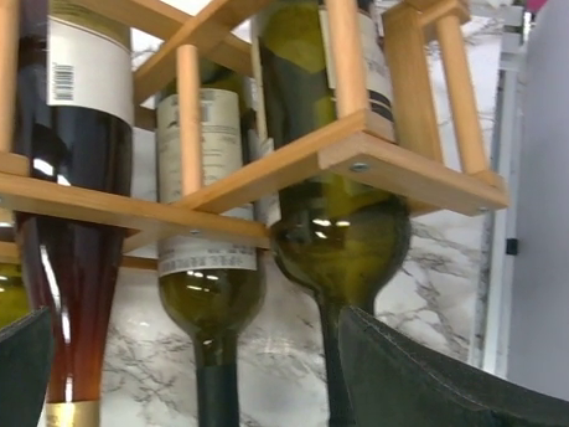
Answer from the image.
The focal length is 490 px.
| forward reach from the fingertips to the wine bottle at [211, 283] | 10.3 cm |
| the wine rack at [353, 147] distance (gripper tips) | 8.8 cm |
